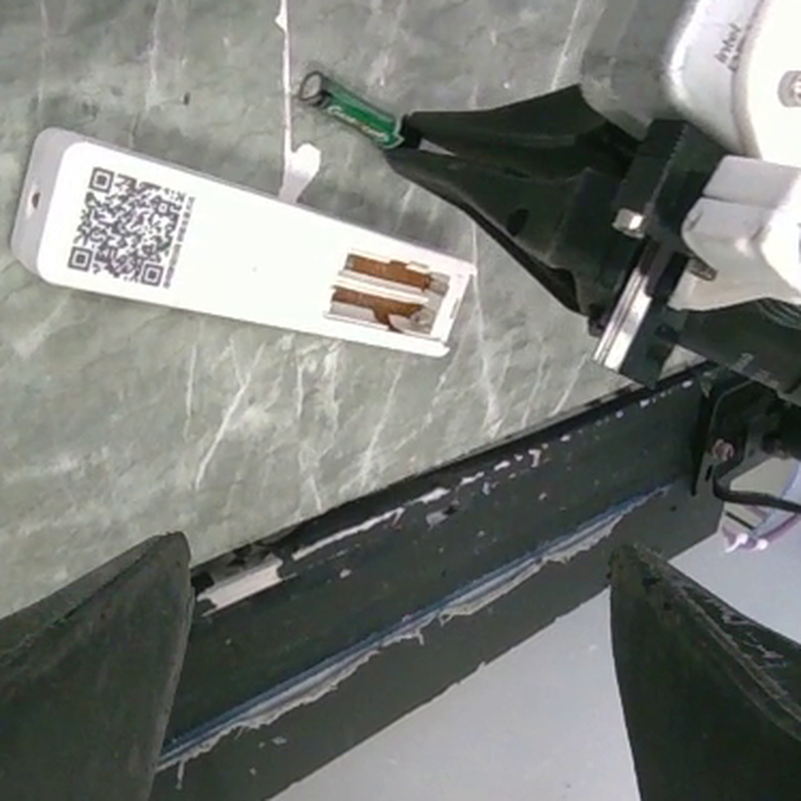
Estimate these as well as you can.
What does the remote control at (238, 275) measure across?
Close to 1.4 in.

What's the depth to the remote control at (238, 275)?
10.1 in from the camera.

